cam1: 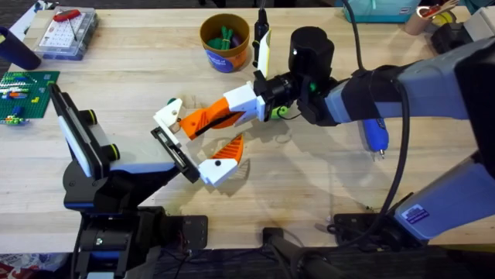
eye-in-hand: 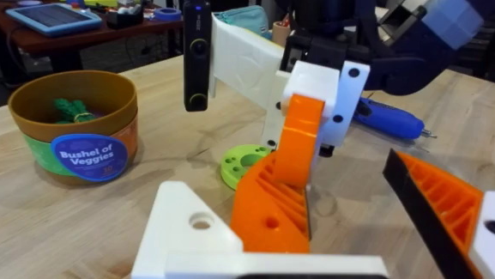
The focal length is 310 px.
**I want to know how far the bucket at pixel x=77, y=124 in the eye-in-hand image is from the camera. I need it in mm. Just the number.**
314

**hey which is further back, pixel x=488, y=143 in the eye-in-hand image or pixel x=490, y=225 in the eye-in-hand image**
pixel x=488, y=143 in the eye-in-hand image

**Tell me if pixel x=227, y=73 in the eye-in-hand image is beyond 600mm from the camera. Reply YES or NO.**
NO

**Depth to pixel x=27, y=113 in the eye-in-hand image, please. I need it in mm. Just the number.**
361

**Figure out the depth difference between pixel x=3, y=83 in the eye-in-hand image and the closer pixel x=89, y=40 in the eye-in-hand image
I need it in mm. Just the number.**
875

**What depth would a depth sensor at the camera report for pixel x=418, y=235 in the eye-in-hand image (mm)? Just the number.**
366

